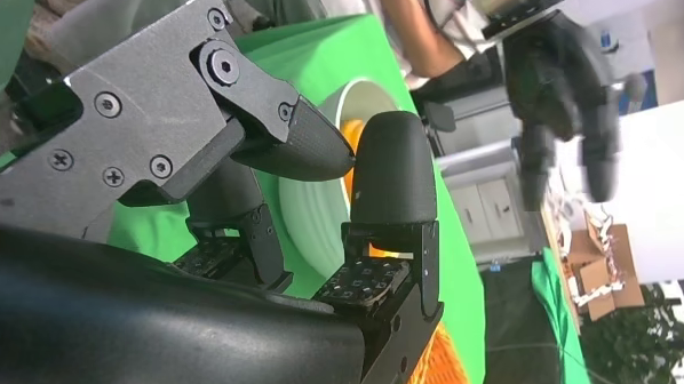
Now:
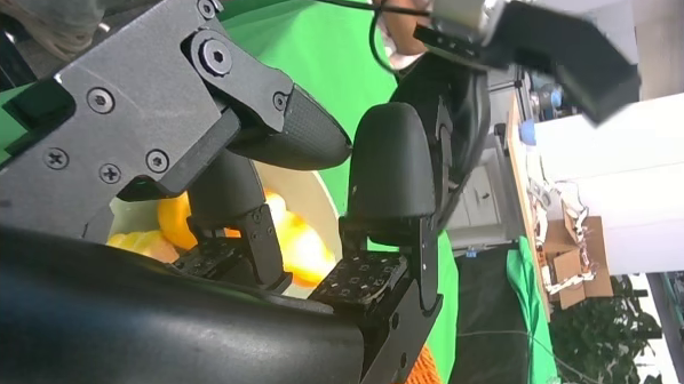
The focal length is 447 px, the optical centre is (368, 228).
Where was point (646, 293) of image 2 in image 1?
[680, 301]
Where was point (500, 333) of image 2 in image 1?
[529, 346]
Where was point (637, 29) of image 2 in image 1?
[651, 34]
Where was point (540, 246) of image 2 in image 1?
[565, 257]
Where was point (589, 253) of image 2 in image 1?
[616, 261]
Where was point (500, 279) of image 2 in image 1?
[526, 292]
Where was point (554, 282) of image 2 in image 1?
[581, 293]
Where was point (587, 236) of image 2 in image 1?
[613, 244]
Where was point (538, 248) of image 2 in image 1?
[563, 259]
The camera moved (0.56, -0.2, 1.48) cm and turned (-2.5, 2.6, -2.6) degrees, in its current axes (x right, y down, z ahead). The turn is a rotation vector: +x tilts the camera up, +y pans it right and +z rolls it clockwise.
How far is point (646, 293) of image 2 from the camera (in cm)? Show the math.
Same point in image 1: (680, 301)
Lens distortion: small
Without the rotation = (680, 301) rotated by (2.5, -2.6, 2.6) degrees = (646, 292)
Disparity in y = 292 - 293 = -1 px, too small to triangulate
Depth by eye ≈ 427.9 cm
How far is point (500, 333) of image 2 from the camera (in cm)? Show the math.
Same point in image 1: (529, 346)
Lens distortion: small
Without the rotation = (529, 346) rotated by (2.5, -2.6, 2.6) degrees = (500, 330)
Disparity in y = 330 - 333 = -3 px, too small to triangulate
Depth by eye ≈ 113.0 cm
